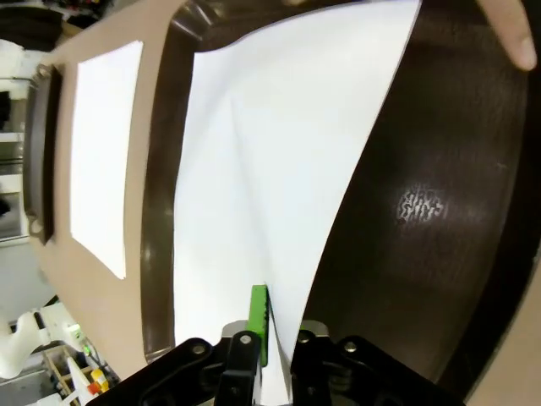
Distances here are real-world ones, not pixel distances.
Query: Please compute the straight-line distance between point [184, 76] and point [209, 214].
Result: Approx. 12.1 centimetres.
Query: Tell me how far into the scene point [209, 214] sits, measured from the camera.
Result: Approx. 24.5 centimetres.
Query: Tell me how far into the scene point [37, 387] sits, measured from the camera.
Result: Approx. 260.2 centimetres.
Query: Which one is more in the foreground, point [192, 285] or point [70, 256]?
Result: Point [192, 285].
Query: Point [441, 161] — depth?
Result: Approx. 14.6 centimetres.
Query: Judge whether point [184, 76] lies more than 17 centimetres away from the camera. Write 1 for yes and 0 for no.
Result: 1
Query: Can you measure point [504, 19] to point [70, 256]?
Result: Approx. 67.1 centimetres.
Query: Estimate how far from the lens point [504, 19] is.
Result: Approx. 11.0 centimetres.
